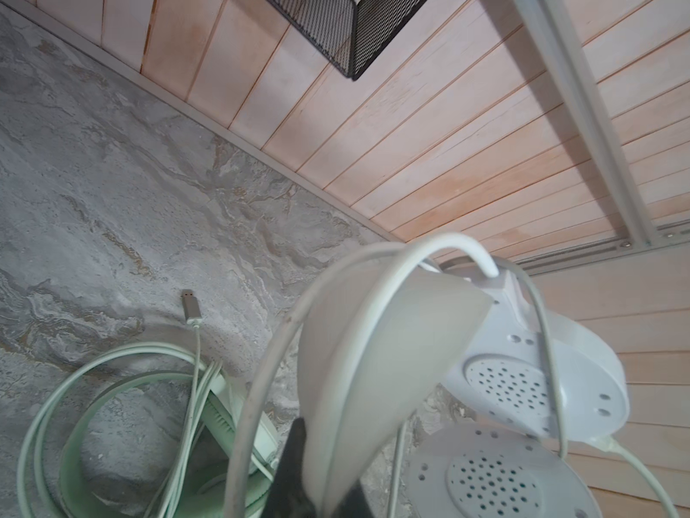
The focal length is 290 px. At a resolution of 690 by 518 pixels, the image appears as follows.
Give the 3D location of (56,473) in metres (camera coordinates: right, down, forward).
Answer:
(-0.264, 0.184, 0.232)

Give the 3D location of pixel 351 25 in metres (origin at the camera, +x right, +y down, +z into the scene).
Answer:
(0.004, -0.201, 0.276)

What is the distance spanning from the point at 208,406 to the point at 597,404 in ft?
0.970

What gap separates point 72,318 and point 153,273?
0.088 metres

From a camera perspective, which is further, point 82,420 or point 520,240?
point 520,240

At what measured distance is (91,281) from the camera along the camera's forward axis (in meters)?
0.286

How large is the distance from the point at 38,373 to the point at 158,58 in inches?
15.48

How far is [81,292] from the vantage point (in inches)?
10.93

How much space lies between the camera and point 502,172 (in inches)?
22.42

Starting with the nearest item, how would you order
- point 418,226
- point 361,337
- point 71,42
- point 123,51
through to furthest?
point 361,337 → point 71,42 → point 123,51 → point 418,226

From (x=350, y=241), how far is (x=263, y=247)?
202mm

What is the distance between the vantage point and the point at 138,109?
0.368 metres

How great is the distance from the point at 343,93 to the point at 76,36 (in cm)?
35.5

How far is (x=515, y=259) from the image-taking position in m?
0.835

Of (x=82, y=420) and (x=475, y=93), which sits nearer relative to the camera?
(x=82, y=420)

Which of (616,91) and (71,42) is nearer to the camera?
(71,42)

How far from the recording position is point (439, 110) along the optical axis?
464 mm

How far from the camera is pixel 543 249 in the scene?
2.570 feet

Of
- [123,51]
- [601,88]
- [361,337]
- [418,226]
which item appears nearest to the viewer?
[361,337]

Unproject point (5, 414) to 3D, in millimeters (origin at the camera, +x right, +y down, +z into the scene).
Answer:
(-299, 128, 220)

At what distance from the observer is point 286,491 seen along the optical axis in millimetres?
59

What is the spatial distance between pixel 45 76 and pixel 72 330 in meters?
0.279

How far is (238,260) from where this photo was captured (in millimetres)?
412
